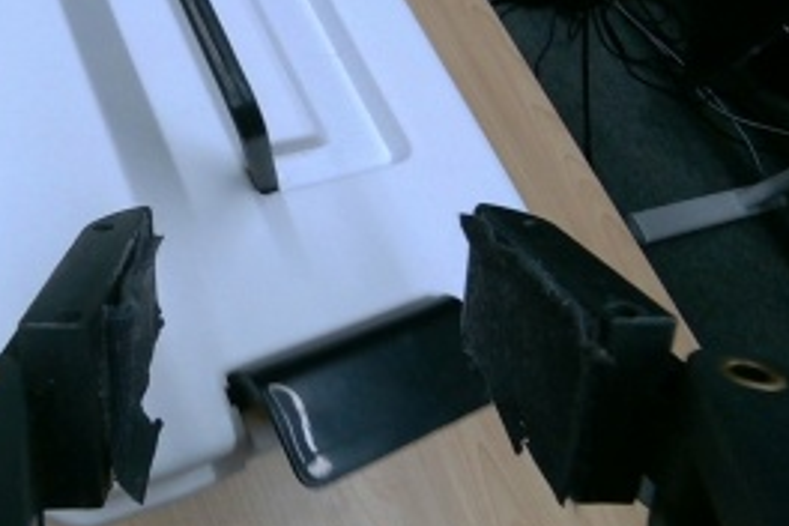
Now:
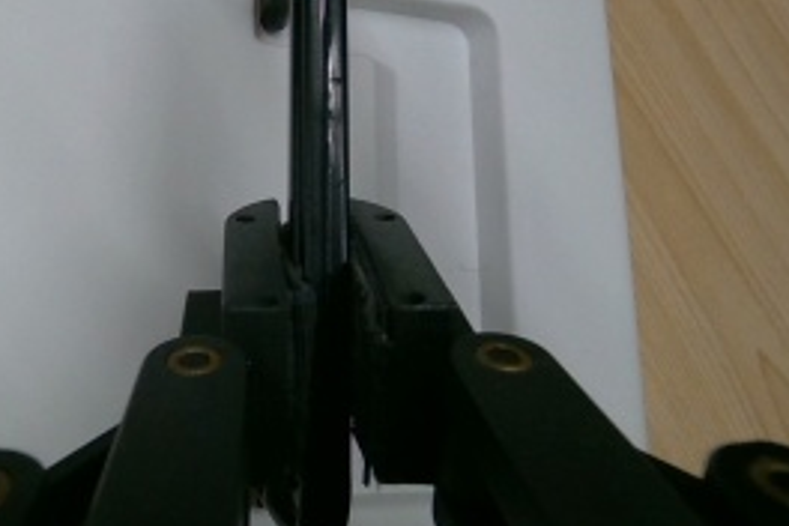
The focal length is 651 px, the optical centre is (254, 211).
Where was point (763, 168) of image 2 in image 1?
out of view
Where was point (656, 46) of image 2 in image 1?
out of view
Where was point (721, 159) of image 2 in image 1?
out of view
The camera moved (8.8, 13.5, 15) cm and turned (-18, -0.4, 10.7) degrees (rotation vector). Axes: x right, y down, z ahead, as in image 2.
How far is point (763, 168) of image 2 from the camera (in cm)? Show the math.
Same point in image 1: out of view, so can't triangulate
Depth by eye ~ 20.4 cm
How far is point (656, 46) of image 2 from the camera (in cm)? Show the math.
Same point in image 1: out of view, so can't triangulate
Depth by eye ~ 20.3 cm
